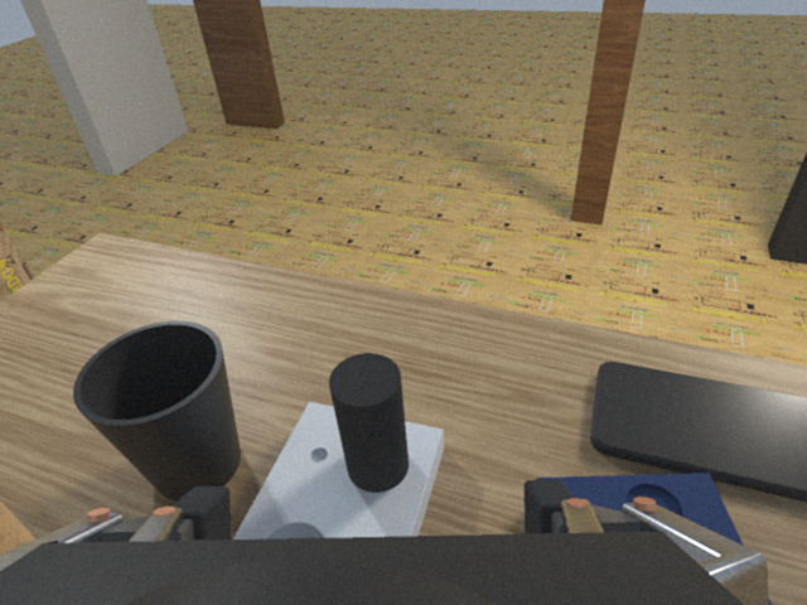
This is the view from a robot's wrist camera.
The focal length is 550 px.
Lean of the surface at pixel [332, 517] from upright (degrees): 90
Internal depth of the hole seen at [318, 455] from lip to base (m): 0.003
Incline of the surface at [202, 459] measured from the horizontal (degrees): 83
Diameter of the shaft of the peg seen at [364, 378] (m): 0.032
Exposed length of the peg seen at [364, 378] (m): 0.065
